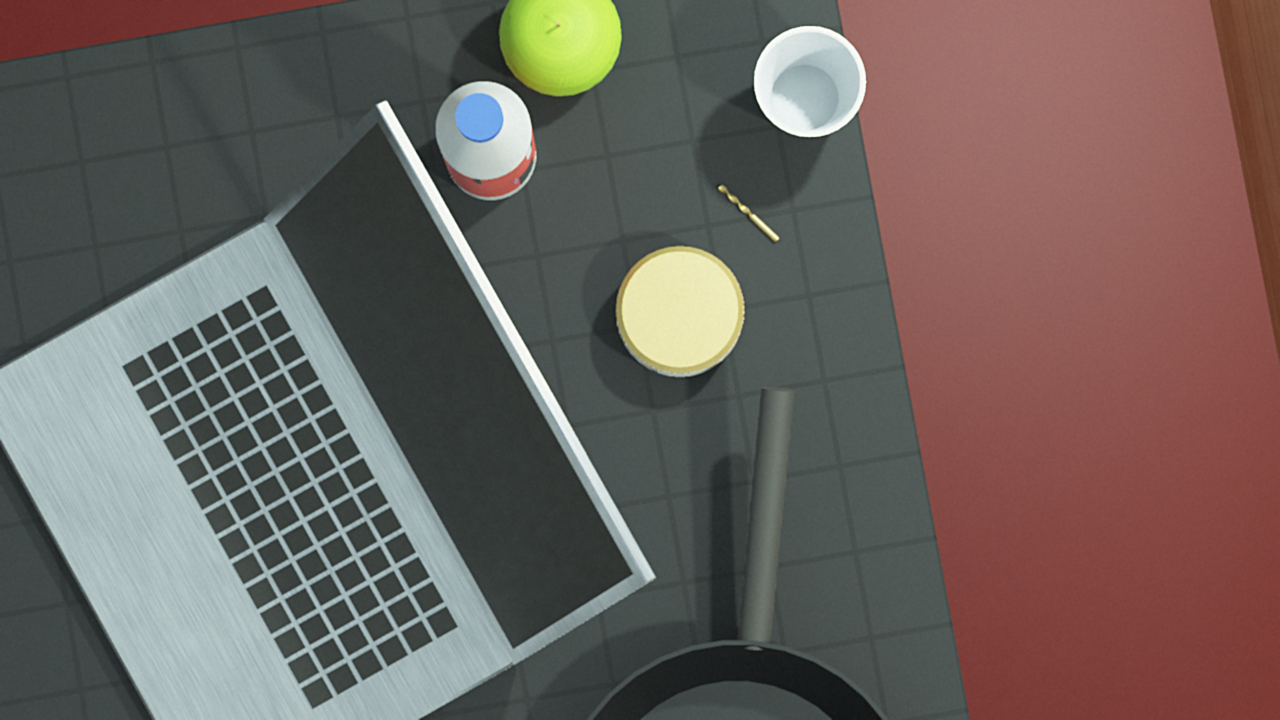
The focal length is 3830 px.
The distance between the lens and the can at pixel (679, 311) is two hundred fifty-five centimetres.
distance from the cup at pixel (810, 81) to the laptop at pixel (317, 463) is roughly forty-two centimetres
The spot at (320, 261) is at a depth of two hundred fifty-three centimetres.
